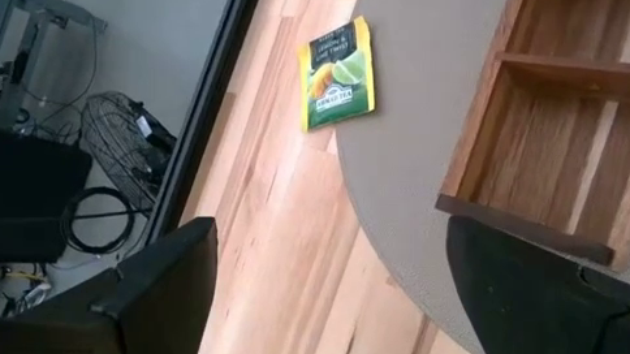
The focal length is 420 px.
- How far is the spot at pixel (588, 352) to the spot at pixel (391, 184)? (in cm) Roughly is fine.
- 22 centimeters
- Please report the distance between the lens and the spot at pixel (9, 172). (in cm) Roughly is fine.
- 182 centimeters
- Tell me if the spot at pixel (238, 173) is beyond 60 centimeters from the camera. Return a boolean.
- False
- farther from camera: the spot at pixel (391, 184) than the spot at pixel (560, 34)? Return a boolean.
- True
